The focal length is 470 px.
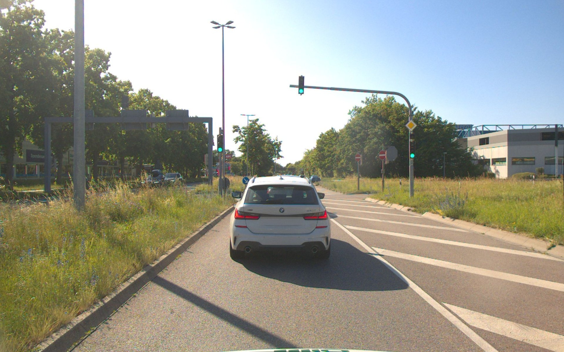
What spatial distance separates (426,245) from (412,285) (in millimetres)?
3935

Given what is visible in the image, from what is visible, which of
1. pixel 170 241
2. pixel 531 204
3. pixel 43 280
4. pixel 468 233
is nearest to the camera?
pixel 43 280

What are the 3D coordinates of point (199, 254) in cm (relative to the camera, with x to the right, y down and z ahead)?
(-165, 148, 903)

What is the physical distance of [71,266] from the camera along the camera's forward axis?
21.1ft

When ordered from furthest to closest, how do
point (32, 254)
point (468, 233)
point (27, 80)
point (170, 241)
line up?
point (27, 80), point (468, 233), point (170, 241), point (32, 254)

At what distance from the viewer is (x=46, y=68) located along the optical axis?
40.1 meters

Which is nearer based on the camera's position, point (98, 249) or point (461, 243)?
point (98, 249)

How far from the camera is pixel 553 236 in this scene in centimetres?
1053

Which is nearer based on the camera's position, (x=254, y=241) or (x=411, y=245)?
(x=254, y=241)

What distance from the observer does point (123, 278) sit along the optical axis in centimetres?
623

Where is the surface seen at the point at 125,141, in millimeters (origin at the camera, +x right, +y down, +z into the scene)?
(-24038, -4440, 70683)

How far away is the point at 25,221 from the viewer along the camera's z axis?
26.3 feet

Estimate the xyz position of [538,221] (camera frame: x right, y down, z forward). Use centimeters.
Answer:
(607, 110, 1144)

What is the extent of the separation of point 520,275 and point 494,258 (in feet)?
5.04

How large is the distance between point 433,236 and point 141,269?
7741 millimetres

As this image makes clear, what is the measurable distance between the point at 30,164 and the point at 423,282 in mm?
64166

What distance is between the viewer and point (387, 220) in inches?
639

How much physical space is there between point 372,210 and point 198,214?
9122 mm

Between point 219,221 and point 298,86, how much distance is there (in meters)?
10.1

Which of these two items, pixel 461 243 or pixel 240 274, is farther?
pixel 461 243

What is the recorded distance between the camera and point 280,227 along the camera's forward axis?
7682 millimetres

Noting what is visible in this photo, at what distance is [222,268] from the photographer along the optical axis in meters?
7.70

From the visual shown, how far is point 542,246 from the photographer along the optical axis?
33.9 feet
